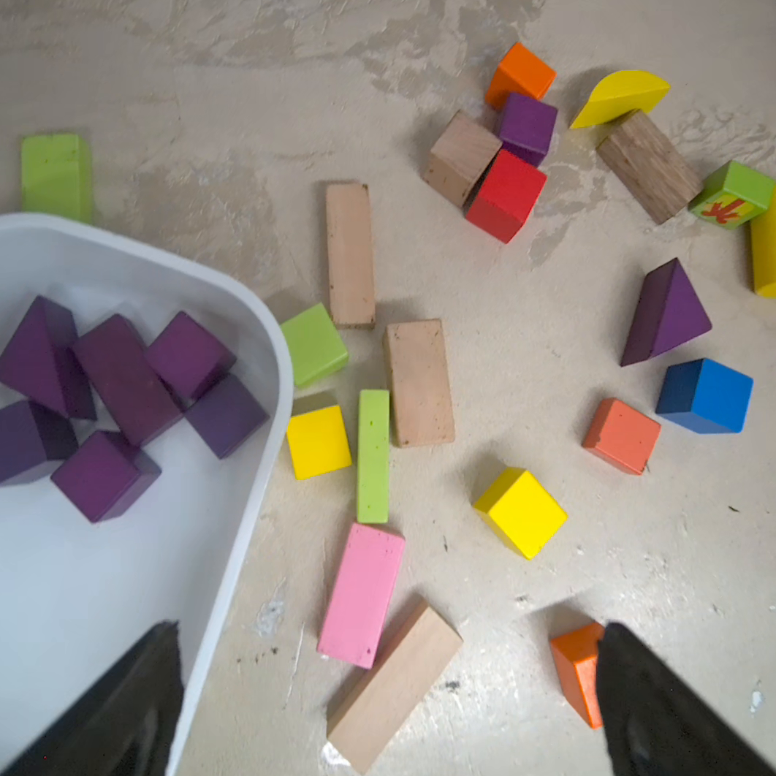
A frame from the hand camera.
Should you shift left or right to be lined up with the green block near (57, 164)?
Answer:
Left
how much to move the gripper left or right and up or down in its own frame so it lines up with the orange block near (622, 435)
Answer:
123 mm right / 61 mm down
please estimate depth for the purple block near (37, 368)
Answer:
228 mm
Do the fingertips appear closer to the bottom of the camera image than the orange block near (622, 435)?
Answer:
Yes
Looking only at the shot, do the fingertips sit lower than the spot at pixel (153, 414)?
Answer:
Yes
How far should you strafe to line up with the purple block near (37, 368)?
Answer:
164 mm left
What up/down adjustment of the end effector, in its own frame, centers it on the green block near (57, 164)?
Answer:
60 mm up
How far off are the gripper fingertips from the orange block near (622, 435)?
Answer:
207 mm
